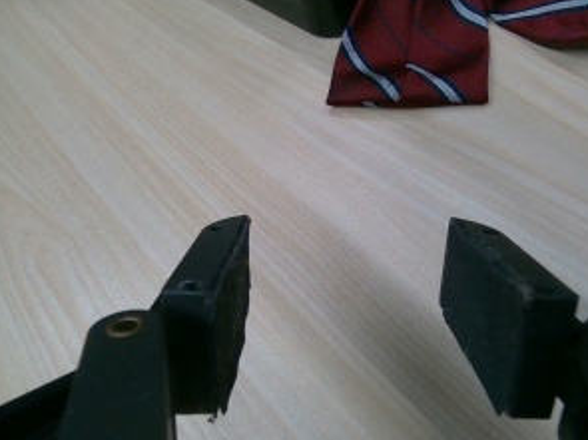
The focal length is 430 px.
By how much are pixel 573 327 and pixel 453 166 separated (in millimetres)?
100

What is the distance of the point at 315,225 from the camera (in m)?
0.165

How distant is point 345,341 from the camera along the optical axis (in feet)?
0.476

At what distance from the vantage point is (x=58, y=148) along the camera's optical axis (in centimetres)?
21.9

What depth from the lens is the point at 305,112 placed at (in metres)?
0.187

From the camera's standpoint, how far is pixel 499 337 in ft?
0.249

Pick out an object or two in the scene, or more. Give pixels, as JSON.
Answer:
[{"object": "striped tie", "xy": [483, 26]}]

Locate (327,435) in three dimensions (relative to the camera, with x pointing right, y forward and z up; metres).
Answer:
(0.011, 0.135, -0.067)

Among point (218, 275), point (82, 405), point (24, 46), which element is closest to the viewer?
point (82, 405)

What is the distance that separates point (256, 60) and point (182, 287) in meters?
0.162

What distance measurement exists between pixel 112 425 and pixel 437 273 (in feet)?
0.391

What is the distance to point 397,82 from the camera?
17.4 centimetres

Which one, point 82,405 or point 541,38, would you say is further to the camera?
point 541,38

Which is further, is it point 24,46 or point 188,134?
point 24,46

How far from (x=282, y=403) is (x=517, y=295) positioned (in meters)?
0.096

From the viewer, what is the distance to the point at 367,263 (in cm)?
15.4

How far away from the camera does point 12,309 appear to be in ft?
0.612

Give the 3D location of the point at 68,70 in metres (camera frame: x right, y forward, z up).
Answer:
(-0.125, 0.243, 0.083)
